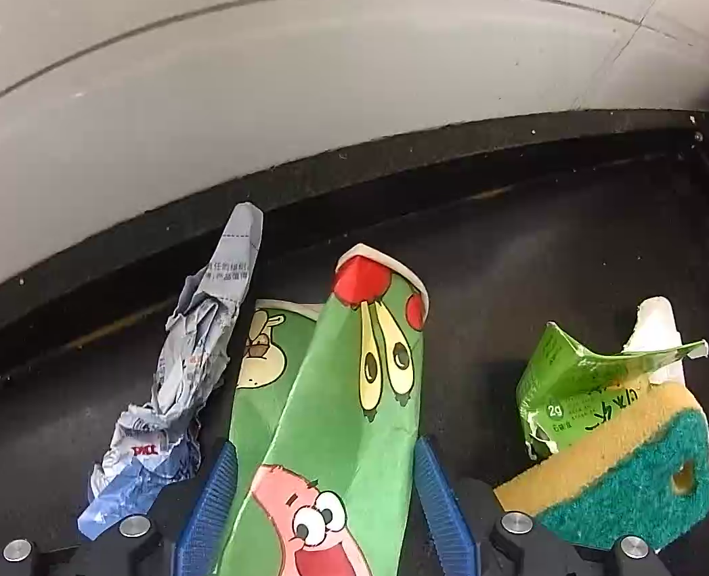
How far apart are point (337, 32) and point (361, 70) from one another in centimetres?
2.1

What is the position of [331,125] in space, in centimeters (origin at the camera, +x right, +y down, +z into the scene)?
(-0.8, -6.2, 14.9)

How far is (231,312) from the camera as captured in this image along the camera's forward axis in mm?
138

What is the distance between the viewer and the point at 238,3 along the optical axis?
8.6 cm

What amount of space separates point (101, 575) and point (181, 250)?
0.114 m

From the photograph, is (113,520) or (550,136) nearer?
(113,520)

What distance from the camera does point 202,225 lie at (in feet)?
0.469

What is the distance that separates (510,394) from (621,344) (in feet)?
0.284

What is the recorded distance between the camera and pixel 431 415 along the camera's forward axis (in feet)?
0.560

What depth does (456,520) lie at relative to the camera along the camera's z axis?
0.258 ft

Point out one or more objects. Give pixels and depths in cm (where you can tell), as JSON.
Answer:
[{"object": "flattened green cartoon paper cup", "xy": [320, 390], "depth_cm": 11.6}, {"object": "torn green packet", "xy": [584, 390]}, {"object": "crumpled grey-blue wrapper", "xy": [185, 377], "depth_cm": 13.2}, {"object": "sponge", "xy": [632, 465]}, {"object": "white tiled wall", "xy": [185, 72], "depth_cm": 9.8}]

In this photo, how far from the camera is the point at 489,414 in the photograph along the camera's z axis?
175 mm

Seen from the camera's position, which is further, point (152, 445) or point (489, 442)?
point (489, 442)

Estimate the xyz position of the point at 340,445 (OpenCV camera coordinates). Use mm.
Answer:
(-4, 46, 117)

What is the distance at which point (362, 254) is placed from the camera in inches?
5.34

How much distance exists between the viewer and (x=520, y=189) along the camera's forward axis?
0.228 metres

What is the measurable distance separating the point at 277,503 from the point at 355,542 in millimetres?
27

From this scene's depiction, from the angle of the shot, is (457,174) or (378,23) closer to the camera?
(378,23)
